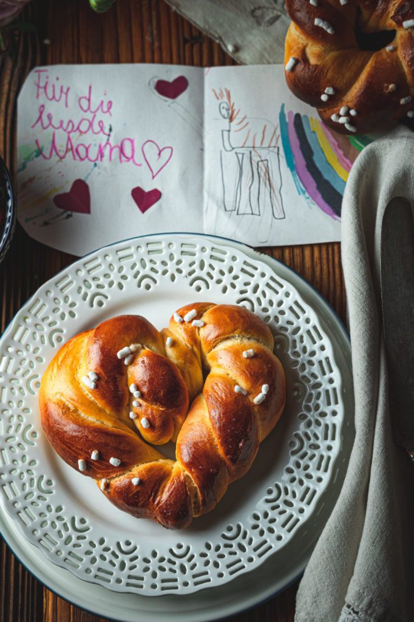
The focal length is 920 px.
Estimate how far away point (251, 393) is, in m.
0.541
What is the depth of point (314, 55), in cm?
58.8
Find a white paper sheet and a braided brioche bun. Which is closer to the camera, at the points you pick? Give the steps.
White paper sheet: pixel (174, 157), depth ≈ 64.7 cm
Braided brioche bun: pixel (158, 407), depth ≈ 54.2 cm
Comparison: 54.2 < 64.7
Closer: braided brioche bun
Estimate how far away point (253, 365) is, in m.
0.544
